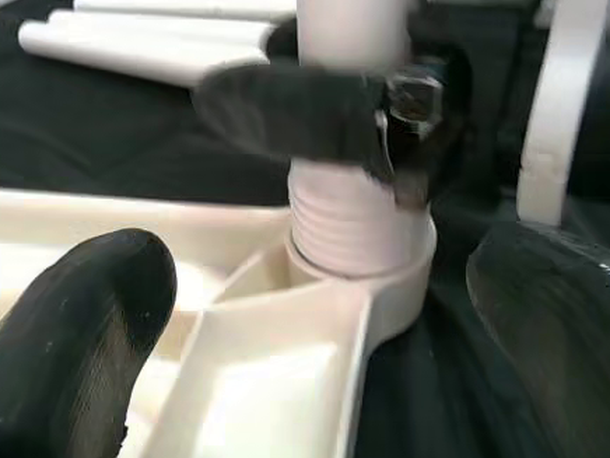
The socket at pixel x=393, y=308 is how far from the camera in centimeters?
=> 20.5 centimetres
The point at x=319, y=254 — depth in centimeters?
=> 19.4 centimetres
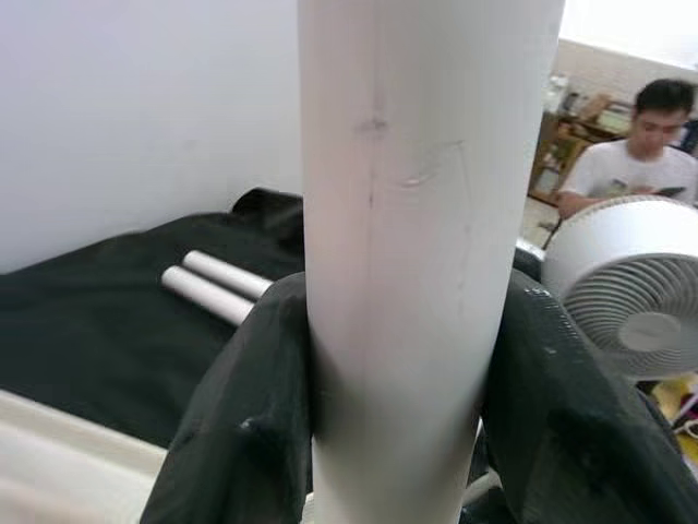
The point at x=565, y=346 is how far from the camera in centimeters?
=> 6.3 centimetres
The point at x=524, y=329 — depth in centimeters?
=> 6.8 centimetres
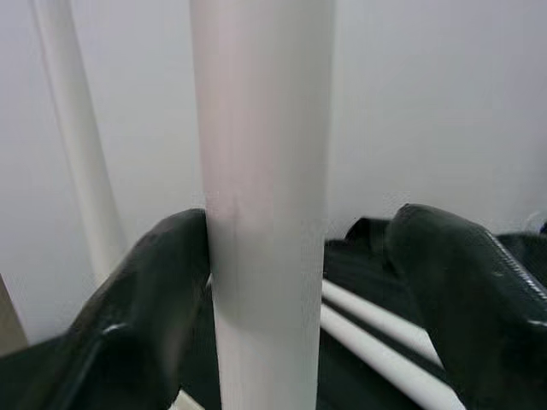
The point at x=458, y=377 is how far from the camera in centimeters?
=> 6.8 centimetres
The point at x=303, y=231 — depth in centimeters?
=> 8.7 centimetres
